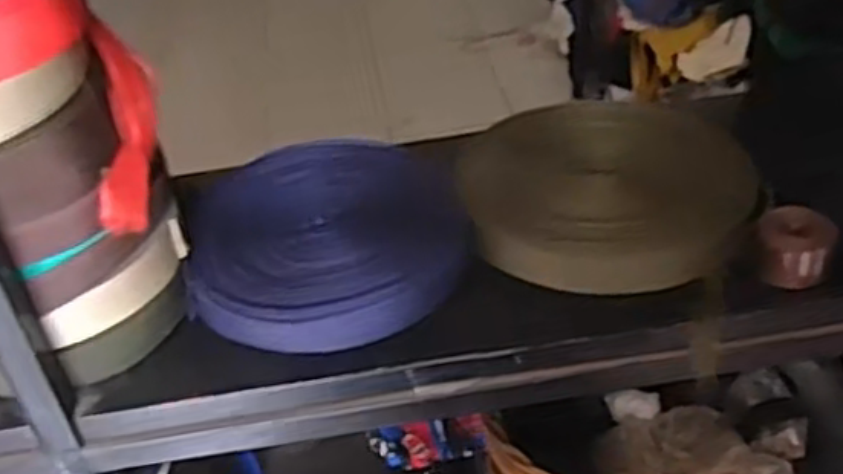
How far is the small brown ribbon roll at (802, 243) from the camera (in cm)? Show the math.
Opposite edges: (794, 205), (794, 292)
Physical size ≈ 4.8 cm
Size in pixels = 292 − 205 = 87 px
Focal length ≈ 960 px
Distance = focal length × physical size / size in pixels = 960 × 4.8 / 87 = 53.0 cm
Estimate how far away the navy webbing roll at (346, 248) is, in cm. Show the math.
Opposite edges: (190, 248), (470, 248)
Physical size ≈ 16.9 cm
Size in pixels = 470 − 190 = 280 px
Distance = focal length × physical size / size in pixels = 960 × 16.9 / 280 = 57.9 cm
